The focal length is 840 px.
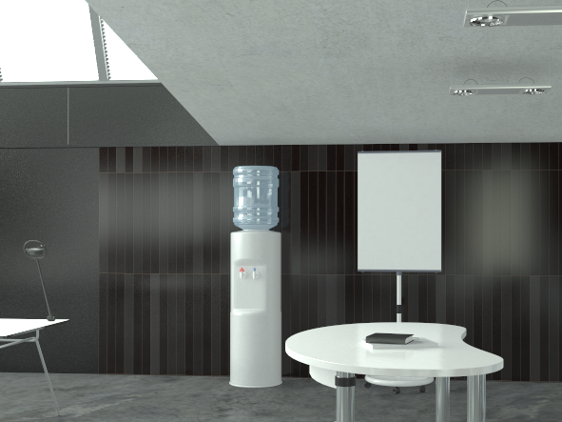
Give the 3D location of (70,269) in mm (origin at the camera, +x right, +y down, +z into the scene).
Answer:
(-1835, 510, 7512)

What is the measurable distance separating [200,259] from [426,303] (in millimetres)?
1969

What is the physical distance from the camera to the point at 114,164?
24.5 ft

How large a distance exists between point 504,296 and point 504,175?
3.29 feet

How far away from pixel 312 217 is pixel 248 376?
143cm

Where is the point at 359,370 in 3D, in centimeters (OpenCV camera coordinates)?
(30, 60, 318)

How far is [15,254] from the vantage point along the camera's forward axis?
7598 mm

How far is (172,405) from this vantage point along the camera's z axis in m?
6.10

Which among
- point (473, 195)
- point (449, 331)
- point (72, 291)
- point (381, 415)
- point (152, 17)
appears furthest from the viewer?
point (72, 291)

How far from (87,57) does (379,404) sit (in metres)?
3.89

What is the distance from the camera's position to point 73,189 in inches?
296

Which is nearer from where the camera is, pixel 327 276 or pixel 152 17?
pixel 152 17

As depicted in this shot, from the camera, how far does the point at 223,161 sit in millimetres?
7300

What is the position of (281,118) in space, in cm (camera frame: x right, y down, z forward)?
(0, -70, 645)

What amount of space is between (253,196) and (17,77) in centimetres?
249

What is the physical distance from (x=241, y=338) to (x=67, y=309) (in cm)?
172

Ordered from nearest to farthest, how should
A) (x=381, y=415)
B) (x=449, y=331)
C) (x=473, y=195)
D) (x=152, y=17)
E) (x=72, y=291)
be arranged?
(x=449, y=331)
(x=152, y=17)
(x=381, y=415)
(x=473, y=195)
(x=72, y=291)

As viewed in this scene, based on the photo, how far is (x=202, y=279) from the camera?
7.30m

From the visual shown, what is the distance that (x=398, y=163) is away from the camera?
21.8ft

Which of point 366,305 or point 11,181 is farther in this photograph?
point 11,181

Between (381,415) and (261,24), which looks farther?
(381,415)

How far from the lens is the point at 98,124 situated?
7.49 metres

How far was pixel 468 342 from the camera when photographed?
6930mm
